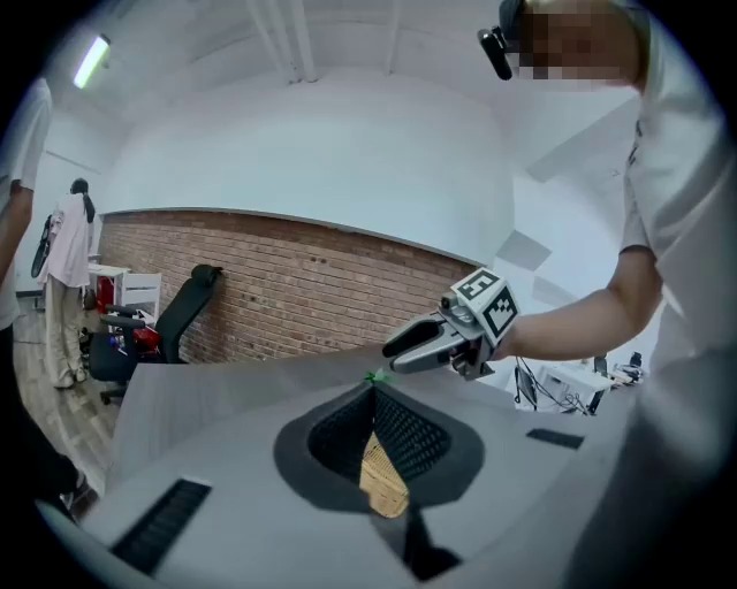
The surface at (x=319, y=190) closer than 200 cm to the lens? (yes/no) Yes.
Estimate the distance from the camera to the surface at (x=401, y=315). [centimeters] ~116.7 cm.
How far into the scene is the surface at (x=223, y=311), counting from the camera in centimeters? ~110.8 cm.
Tell me if the surface at (x=350, y=270) is nearer to the camera than 70 cm. (yes/no) No.
I want to know how far the surface at (x=314, y=257) is from the camera. [centimeters] ~112.4 cm.
